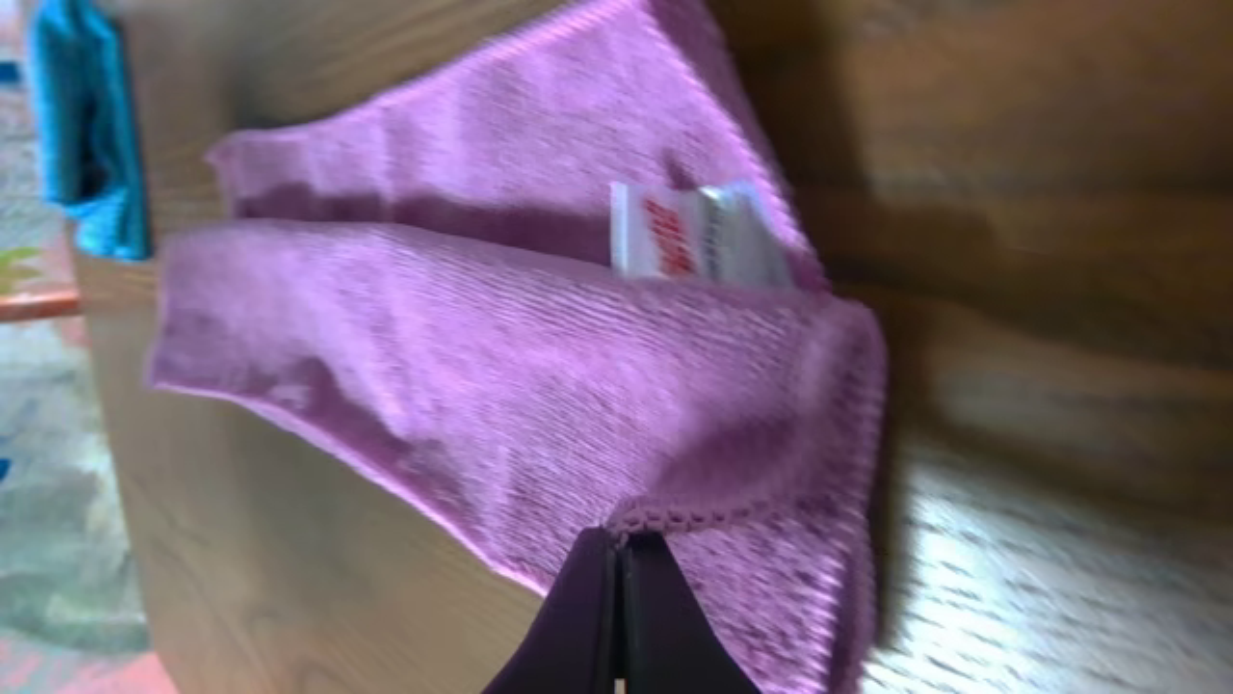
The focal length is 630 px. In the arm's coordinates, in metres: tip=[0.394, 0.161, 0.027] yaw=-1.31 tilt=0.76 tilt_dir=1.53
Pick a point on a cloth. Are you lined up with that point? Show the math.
Cloth: pixel (559, 398)
Where the gripper would land if lowered straight down: (694, 521)
Gap right in the image ≈ -0.045 m
Gap up in the image ≈ 0.011 m
Image right, in the arm's axes = (cos(yaw), sin(yaw)) = (cos(-1.31), sin(-1.31)) = (0.258, -0.966)
Image up, in the arm's axes = (-sin(yaw), cos(yaw)) = (0.966, 0.258)
Move = gap right × image right + gap up × image up = -0.045 × (0.258, -0.966) + 0.011 × (0.966, 0.258) = (-0.001, 0.046) m
Goal = tip + move = (0.394, 0.161) + (-0.001, 0.046) = (0.393, 0.207) m
Length of the move = √((-0.001)² + 0.046²) = 0.046 m
Lined up (within 0.02 m)? 0.046 ≥ 0.02, so no
